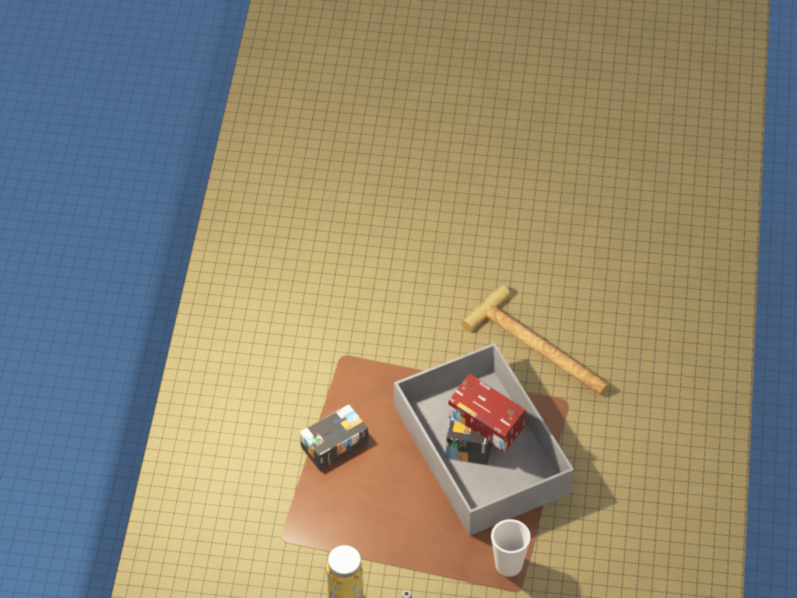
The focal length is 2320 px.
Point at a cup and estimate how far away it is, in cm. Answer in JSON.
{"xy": [510, 546], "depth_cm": 395.4}
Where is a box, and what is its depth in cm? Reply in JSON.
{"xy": [334, 437], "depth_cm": 406.2}
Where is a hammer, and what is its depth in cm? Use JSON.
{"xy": [529, 338], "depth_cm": 422.5}
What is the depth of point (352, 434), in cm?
406.6
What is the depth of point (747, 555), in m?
4.760
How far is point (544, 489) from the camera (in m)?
3.994
